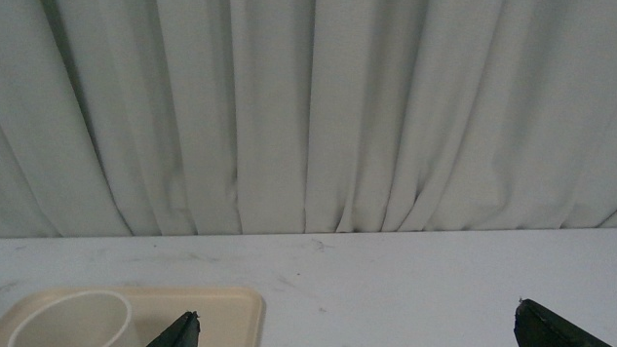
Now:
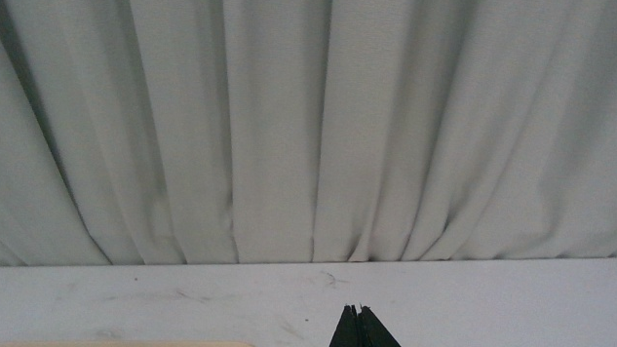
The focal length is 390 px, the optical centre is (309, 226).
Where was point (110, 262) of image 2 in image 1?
[133, 234]
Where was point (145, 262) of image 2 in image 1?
[162, 233]
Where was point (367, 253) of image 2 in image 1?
[352, 224]
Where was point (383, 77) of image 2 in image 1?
[356, 71]
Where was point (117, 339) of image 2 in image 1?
[142, 288]
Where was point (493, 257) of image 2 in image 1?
[461, 229]
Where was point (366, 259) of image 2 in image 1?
[351, 230]
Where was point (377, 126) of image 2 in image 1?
[353, 111]
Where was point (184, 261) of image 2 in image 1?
[195, 232]
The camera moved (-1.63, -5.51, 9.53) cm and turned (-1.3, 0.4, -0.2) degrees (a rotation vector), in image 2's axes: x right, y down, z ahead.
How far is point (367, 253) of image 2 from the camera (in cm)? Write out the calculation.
Same point in image 1: (352, 224)
Lens distortion: small
Corrected for the turn = (352, 224) rotated by (1.3, -0.4, 0.2) degrees = (349, 215)
Parallax in y = 215 - 253 = -38 px
Pixels from centre = 215 - 226 = -11 px
Depth = (focal length * move down - pixels from centre * move ahead) / parallax = (390 * (-5.51) - (-11) * 9.53) / (-38) = (-2148.9 - (-104.83)) / (-38) = -2044.07 / (-38) = 53.8 cm
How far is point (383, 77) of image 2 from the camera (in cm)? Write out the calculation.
Same point in image 1: (356, 71)
Lens distortion: small
Corrected for the turn = (356, 71) rotated by (1.3, -0.4, 0.2) degrees = (354, 61)
Parallax in x = 354 - 383 = -29 px
Pixels from centre = 354 - 309 = 45 px
Depth = (focal length * move right - pixels from centre * move ahead) / parallax = (390 * (-1.63) - 45 * 9.53) / (-29) = (-635.7 - 428.85) / (-29) = -1064.55 / (-29) = 36.7 cm
